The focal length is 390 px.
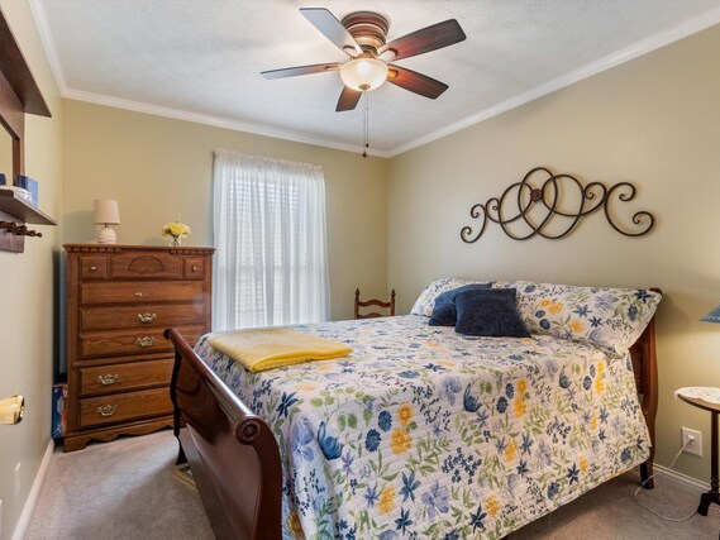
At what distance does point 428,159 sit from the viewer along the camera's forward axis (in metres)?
4.08

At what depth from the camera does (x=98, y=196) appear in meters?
3.13

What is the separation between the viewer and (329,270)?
4.25 metres

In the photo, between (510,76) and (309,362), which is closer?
(309,362)

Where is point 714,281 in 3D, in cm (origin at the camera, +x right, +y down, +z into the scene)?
(190, 6, 212)

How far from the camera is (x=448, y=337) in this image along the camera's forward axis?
2421 mm

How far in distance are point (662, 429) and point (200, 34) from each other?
3.61 metres

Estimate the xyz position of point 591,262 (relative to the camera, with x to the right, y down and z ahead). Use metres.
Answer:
(1.58, -0.05, 2.68)

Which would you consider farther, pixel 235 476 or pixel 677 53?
pixel 677 53

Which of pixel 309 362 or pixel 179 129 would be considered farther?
pixel 179 129

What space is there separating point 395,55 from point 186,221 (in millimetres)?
2357

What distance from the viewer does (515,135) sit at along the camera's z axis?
3.18 metres

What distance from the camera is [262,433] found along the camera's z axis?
1.06m

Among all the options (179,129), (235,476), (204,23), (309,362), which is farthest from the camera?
(179,129)

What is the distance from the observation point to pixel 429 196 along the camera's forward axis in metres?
4.07

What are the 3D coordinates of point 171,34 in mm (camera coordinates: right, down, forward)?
(-1115, -1392, 2290)

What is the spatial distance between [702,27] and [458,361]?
7.52 ft

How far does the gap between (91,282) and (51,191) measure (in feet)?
2.13

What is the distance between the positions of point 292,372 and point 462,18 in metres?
2.06

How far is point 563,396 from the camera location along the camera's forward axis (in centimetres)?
191

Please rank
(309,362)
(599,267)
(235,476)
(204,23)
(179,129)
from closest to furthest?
(235,476), (309,362), (204,23), (599,267), (179,129)

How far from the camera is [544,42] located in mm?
2378

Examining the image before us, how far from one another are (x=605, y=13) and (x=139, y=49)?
2.74 m
